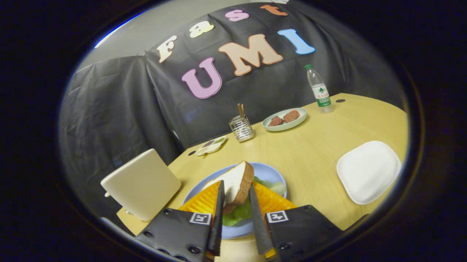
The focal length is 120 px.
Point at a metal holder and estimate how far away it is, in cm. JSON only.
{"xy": [242, 129], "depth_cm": 51.8}
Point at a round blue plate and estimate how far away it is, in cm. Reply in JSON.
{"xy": [266, 173], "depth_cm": 22.0}
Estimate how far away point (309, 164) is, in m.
0.211
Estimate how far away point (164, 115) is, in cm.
94.3
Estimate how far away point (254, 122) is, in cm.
85.7
